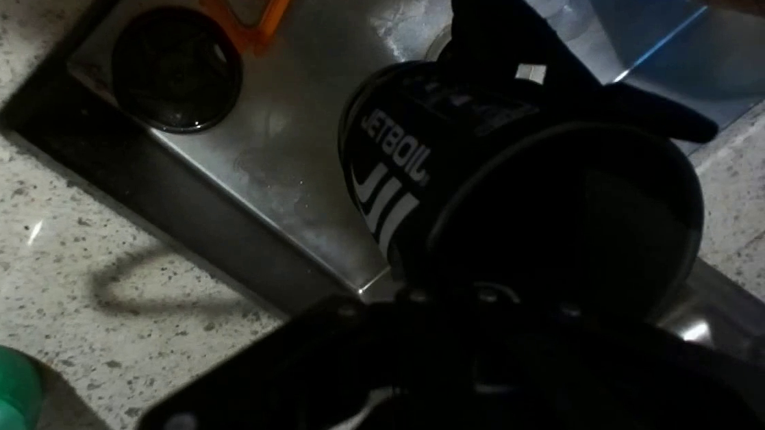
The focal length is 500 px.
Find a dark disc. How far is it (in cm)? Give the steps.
Pixel: (176, 65)
Edges: (112, 70), (242, 70)
Size in the image = 242 − 112 = 130 px
True size ≈ 11.0 cm
Distance from the camera = focal length × true size ÷ size in the image = 500 × 11.0 ÷ 130 = 42.3 cm
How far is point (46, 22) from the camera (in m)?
0.269
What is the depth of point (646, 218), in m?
0.189
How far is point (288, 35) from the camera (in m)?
0.452
